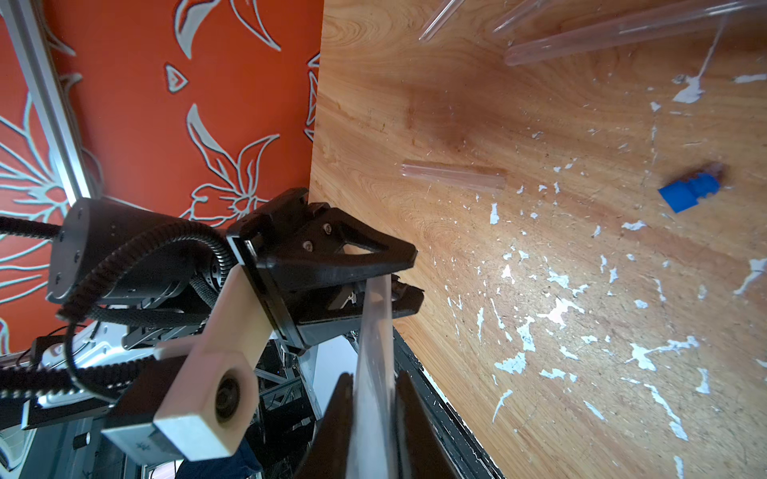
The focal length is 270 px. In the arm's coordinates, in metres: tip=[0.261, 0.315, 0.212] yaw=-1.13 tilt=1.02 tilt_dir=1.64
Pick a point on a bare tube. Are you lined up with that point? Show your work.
Bare tube: pixel (683, 17)
Going straight down, the gripper lands at: (597, 285)
Error right in the picture ~ 0.026 m
Error up in the picture ~ 0.158 m
Picture right, in the arm's axes = (cos(yaw), sin(yaw)) = (cos(-1.13), sin(-1.13)) = (0.427, -0.904)
Picture up, in the arm's axes = (-sin(yaw), cos(yaw)) = (0.904, 0.427)
Move = error right * picture right + error up * picture up = 0.026 * (0.427, -0.904) + 0.158 * (0.904, 0.427) = (0.154, 0.044) m
New position = tip + move = (0.261, 0.315) + (0.154, 0.044) = (0.415, 0.359) m
Distance to move = sqrt(0.154**2 + 0.044**2) = 0.160 m
Lined up (within 0.02 m)? 0.160 >= 0.02, so no
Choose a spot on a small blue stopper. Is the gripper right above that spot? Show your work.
Small blue stopper: pixel (683, 193)
Going straight down, the gripper lands at: (597, 285)
Error right in the picture ~ 0.038 m
Error up in the picture ~ 0.064 m
Picture right, in the arm's axes = (cos(yaw), sin(yaw)) = (cos(-1.13), sin(-1.13)) = (0.427, -0.904)
Picture up, in the arm's axes = (-sin(yaw), cos(yaw)) = (0.904, 0.427)
Move = error right * picture right + error up * picture up = 0.038 * (0.427, -0.904) + 0.064 * (0.904, 0.427) = (0.074, -0.007) m
New position = tip + move = (0.261, 0.315) + (0.074, -0.007) = (0.335, 0.308) m
Distance to move = sqrt(0.074**2 + (-0.007)**2) = 0.074 m
Lined up (within 0.02 m)? 0.074 >= 0.02, so no
